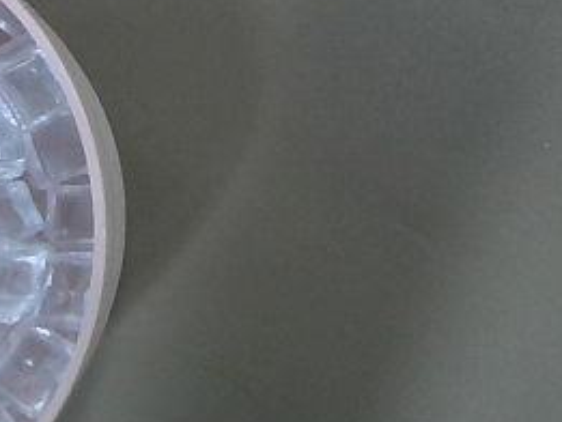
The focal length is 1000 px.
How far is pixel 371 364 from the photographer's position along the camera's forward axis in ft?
1.24

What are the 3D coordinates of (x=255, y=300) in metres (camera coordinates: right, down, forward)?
(-0.009, 0.033, 0.385)

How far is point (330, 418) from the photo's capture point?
38.3 cm

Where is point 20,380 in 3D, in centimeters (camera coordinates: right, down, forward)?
(-8.4, 5.4, 34.2)

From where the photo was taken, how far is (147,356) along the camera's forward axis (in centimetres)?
39.5

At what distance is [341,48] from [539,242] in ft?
0.34

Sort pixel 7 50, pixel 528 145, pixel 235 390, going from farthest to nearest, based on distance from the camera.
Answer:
pixel 235 390, pixel 528 145, pixel 7 50

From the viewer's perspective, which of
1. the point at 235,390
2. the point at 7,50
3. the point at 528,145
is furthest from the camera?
the point at 235,390

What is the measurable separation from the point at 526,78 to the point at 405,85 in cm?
4.5

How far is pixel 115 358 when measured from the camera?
39.8 centimetres

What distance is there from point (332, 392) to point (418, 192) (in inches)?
3.21

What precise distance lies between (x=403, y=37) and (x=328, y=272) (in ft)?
0.30

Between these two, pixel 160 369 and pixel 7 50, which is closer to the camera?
pixel 7 50

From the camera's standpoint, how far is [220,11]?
1.240 feet

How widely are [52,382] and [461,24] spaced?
0.615ft

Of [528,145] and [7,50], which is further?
[528,145]

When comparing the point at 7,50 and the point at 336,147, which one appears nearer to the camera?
the point at 7,50

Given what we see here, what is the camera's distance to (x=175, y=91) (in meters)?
0.38

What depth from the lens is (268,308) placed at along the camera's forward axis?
0.38 metres

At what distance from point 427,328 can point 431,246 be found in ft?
0.10

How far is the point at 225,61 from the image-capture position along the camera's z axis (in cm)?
37.9

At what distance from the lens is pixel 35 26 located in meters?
0.29

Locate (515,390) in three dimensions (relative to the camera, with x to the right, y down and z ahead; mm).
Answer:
(86, 66, 368)
